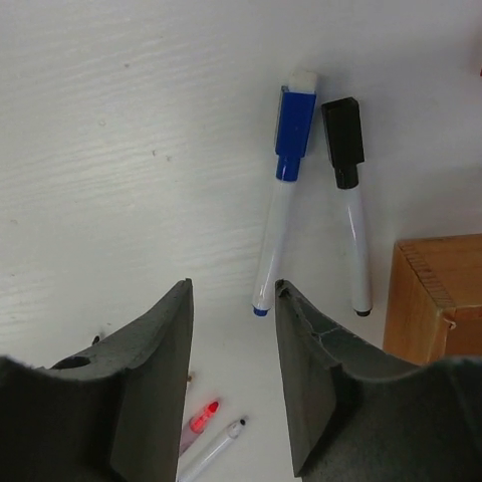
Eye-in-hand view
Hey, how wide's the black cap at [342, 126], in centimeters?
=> 1.2 cm.
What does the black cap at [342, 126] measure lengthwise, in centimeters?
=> 3.4 cm.
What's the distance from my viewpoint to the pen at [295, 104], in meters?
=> 0.140 m.
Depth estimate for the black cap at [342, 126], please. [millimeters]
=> 144 mm.
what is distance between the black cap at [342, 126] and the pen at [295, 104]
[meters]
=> 0.019 m.
